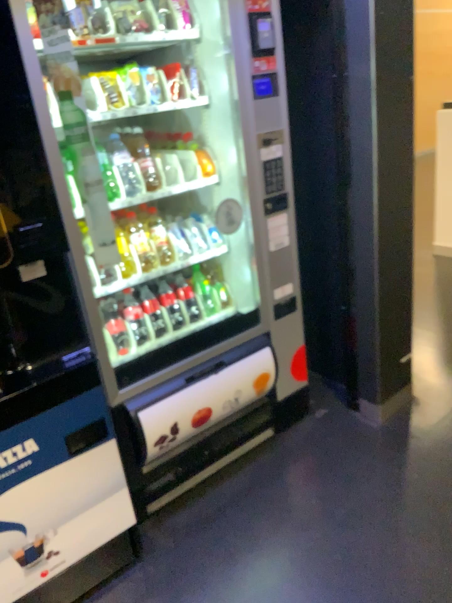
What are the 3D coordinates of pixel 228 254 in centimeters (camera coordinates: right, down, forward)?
(1, -16, 201)

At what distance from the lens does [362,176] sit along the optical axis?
5.96ft

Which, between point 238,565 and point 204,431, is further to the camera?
point 204,431

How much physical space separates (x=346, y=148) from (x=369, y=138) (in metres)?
0.10

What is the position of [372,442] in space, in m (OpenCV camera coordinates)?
(0.60, 0.61, 2.08)

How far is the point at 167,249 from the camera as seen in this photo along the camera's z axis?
1872 millimetres

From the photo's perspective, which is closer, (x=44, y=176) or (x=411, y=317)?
(x=44, y=176)

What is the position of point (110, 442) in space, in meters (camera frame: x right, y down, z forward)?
(-0.34, 0.45, 1.53)

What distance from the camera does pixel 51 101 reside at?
1.33 meters

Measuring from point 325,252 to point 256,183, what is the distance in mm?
594

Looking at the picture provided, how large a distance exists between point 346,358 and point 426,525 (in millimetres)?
783

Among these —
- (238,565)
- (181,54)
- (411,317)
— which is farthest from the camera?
(411,317)

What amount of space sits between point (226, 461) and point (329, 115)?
56.4 inches

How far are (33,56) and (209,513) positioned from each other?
155cm

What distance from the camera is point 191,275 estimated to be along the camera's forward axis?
2.17 metres

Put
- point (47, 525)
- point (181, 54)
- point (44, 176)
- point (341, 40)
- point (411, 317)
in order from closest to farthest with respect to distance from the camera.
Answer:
1. point (44, 176)
2. point (47, 525)
3. point (341, 40)
4. point (181, 54)
5. point (411, 317)

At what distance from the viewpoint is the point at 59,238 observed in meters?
1.30

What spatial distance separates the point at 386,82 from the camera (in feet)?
5.88

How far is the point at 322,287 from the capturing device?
233cm

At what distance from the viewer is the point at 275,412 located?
221cm

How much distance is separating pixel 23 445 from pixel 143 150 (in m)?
1.04

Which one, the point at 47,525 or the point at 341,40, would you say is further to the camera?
the point at 341,40

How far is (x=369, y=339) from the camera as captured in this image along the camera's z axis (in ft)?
6.61
